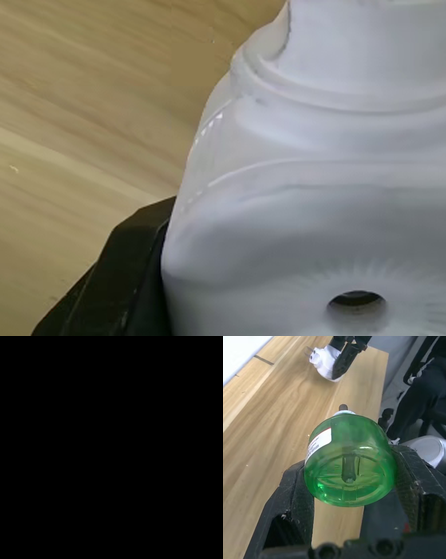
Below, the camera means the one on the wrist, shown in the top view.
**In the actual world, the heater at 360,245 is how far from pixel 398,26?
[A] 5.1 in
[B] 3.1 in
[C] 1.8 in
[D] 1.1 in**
D

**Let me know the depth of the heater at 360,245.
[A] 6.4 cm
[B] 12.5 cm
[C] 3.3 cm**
A

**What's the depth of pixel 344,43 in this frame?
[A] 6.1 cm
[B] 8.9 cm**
A

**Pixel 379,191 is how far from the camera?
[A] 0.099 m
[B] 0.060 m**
B

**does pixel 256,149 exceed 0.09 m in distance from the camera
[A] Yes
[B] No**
B

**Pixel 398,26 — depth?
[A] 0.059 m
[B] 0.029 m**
A

